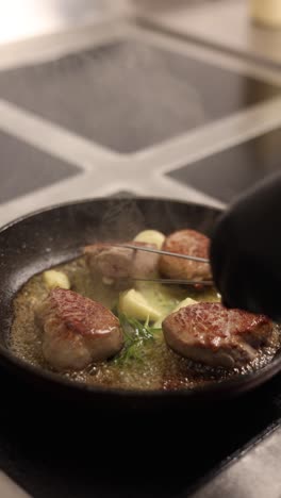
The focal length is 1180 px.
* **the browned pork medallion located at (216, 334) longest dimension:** 82 mm
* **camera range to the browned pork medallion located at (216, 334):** 885 mm
